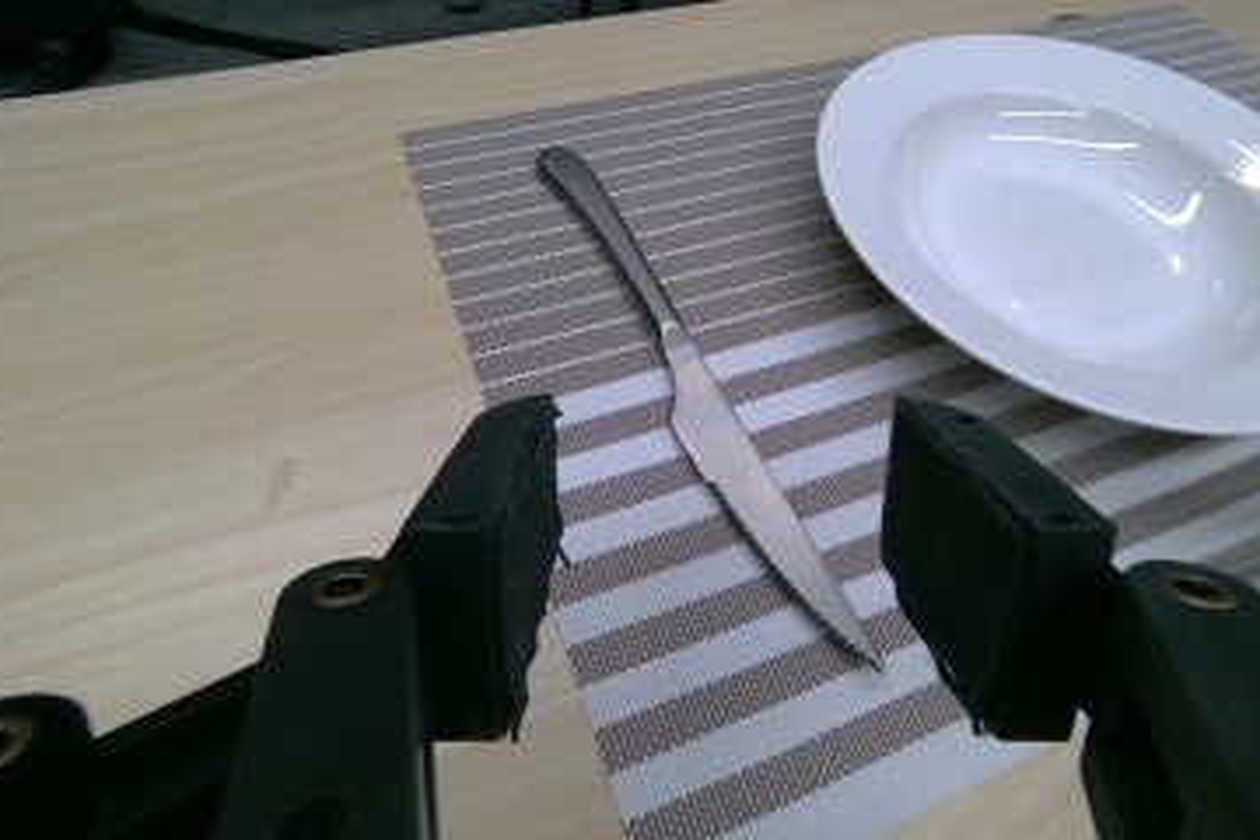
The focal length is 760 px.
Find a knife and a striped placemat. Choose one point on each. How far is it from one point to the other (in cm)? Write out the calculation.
Knife: pixel (701, 400), depth: about 24.8 cm
Striped placemat: pixel (691, 670), depth: about 20.3 cm
Offset in the image plane: about 7.3 cm
Depth offset = 24.8 - 20.3 = 4.5 cm
Total distance = sqrt(offset in the image plane^2 + depth offset^2) = sqrt(7.3^2 + 4.5^2) = 8.6 cm
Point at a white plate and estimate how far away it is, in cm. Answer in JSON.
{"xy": [1125, 211], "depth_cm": 31.5}
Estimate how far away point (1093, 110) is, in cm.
32.4
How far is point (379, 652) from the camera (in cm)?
6.1
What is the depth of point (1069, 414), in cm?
26.1
